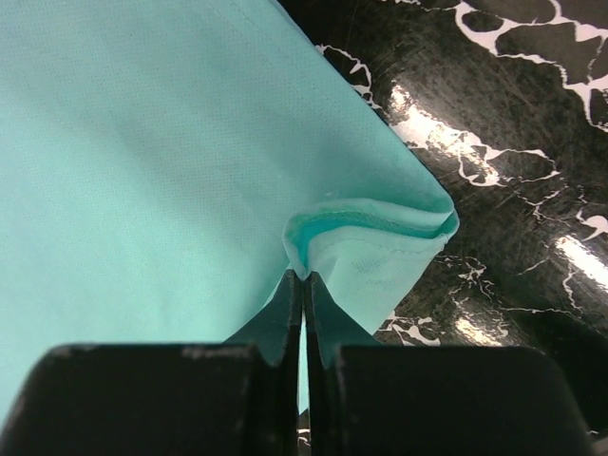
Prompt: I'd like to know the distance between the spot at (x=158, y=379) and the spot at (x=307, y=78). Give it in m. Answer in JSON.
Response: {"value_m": 0.139}

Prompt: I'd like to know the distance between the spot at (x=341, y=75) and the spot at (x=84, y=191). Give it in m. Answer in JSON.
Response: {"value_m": 0.139}

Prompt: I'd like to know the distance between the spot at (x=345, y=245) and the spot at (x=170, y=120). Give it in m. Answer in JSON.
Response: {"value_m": 0.096}

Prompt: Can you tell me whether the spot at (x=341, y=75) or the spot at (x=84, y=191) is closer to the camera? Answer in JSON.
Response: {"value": "spot at (x=341, y=75)"}

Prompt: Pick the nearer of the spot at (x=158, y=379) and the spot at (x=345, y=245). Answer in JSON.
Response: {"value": "spot at (x=158, y=379)"}

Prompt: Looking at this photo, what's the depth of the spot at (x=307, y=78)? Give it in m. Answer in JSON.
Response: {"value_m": 0.149}

